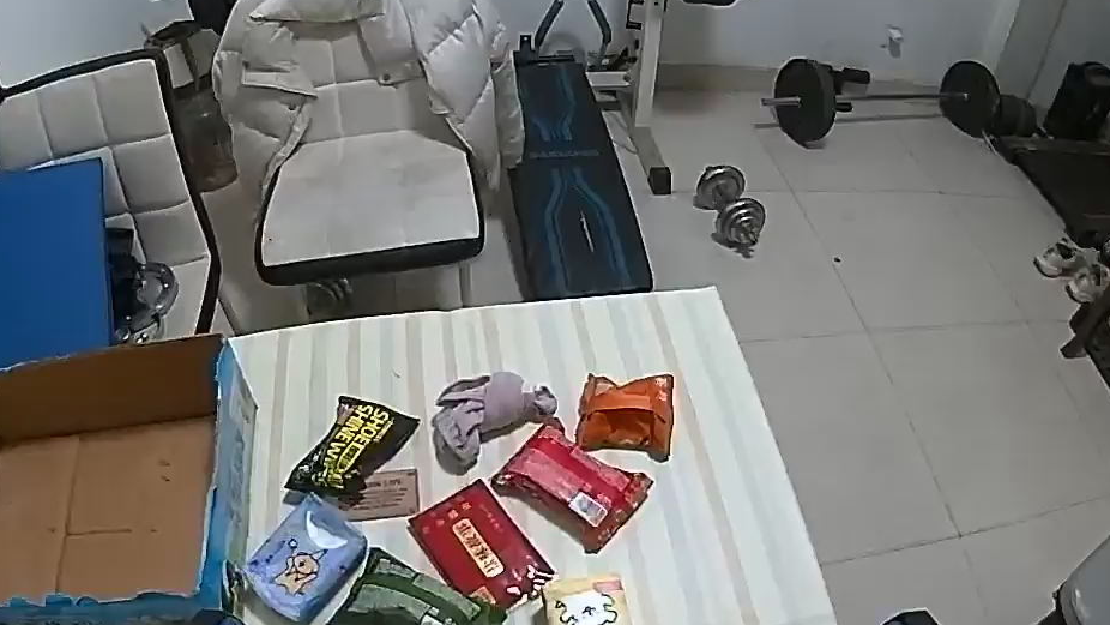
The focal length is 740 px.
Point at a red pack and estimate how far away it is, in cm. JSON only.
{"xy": [591, 497], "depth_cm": 61.6}
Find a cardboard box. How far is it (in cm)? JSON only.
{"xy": [78, 508], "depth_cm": 59.4}
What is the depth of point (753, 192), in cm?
206.3
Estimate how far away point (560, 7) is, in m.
2.052
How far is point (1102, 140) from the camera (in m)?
2.491
